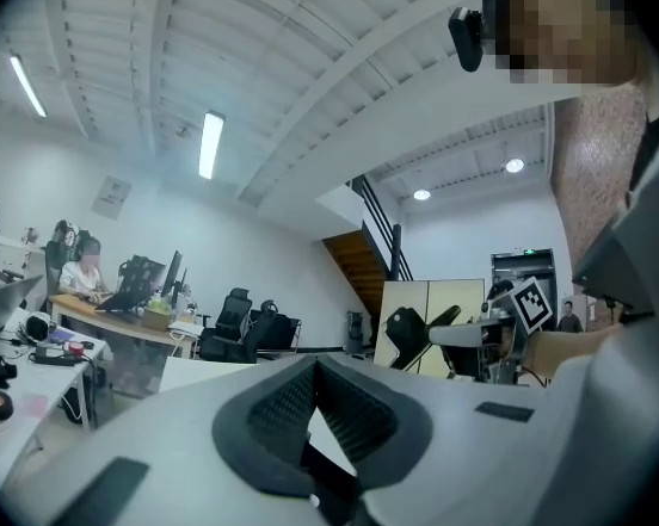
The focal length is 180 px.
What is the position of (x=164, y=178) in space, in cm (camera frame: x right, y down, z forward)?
(-304.4, -159.4, 241.5)

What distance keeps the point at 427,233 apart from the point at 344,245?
14.114 feet

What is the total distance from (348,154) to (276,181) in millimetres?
1765

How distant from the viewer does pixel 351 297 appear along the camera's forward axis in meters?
5.769

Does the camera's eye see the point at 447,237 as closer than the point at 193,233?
No

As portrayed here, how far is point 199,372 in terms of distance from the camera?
0.634m

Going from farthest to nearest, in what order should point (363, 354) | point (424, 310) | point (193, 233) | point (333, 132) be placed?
1. point (363, 354)
2. point (424, 310)
3. point (193, 233)
4. point (333, 132)

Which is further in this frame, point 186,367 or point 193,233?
point 193,233

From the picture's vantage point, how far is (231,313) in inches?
111.94

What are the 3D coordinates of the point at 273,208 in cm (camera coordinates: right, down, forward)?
(-108.4, -108.6, 335.4)

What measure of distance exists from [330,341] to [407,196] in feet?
24.243

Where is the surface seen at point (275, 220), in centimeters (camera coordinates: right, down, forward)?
(-121.2, -96.9, 386.3)

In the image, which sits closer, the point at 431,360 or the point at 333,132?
the point at 333,132

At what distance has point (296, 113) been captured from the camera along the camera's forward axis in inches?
62.46

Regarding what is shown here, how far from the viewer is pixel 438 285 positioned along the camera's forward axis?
127.69 inches

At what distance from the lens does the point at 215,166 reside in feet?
9.023

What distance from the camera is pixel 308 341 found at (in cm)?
442.9

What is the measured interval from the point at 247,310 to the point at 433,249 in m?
6.816

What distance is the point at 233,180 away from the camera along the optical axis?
3.150 m

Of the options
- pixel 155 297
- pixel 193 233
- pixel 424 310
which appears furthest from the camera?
pixel 424 310

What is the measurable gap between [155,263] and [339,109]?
2.324 m

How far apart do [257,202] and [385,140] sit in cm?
316.7

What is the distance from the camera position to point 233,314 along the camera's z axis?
2.824 meters
